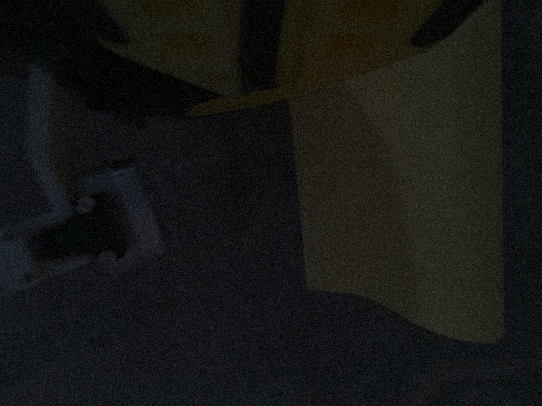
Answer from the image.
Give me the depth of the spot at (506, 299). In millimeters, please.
Maybe 135 millimetres.

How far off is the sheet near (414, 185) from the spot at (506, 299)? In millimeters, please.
They're about 59 millimetres apart.

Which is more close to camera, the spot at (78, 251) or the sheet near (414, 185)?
The spot at (78, 251) is nearer the lens.

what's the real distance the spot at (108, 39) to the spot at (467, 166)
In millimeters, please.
They're about 127 millimetres apart.

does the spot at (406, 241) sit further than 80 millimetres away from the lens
Yes

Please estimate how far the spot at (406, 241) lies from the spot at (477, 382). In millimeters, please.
Roughly 69 millimetres.

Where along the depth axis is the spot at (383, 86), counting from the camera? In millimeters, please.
Close to 144 millimetres.

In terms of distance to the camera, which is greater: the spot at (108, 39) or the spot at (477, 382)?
The spot at (477, 382) is further away.

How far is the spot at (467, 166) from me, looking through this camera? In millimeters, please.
Looks like 130 millimetres.

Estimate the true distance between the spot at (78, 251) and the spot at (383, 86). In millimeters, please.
They're about 135 millimetres apart.

